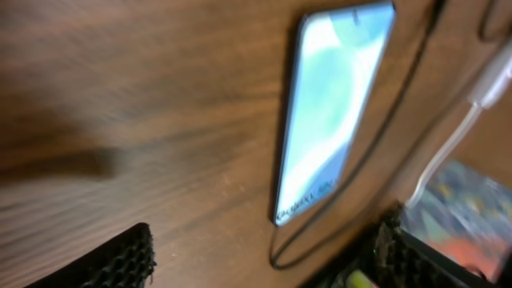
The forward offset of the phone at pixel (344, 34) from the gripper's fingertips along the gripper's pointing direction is 2.9 inches.
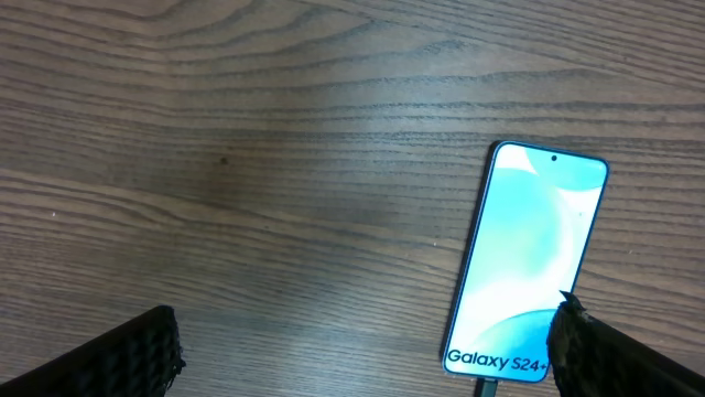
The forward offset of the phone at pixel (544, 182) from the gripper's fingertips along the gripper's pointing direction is 5.1 inches.
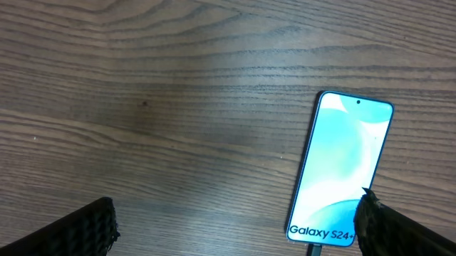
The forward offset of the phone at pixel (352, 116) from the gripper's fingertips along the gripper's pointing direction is 5.1 inches.
